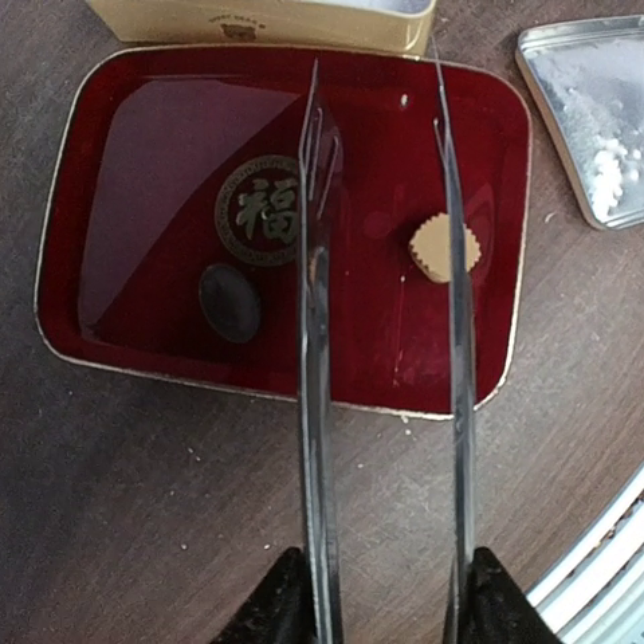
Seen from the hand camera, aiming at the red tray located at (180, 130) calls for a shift up.
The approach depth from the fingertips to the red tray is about 17 cm.
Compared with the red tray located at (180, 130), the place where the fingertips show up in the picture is lower.
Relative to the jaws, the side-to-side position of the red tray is 11 cm left.
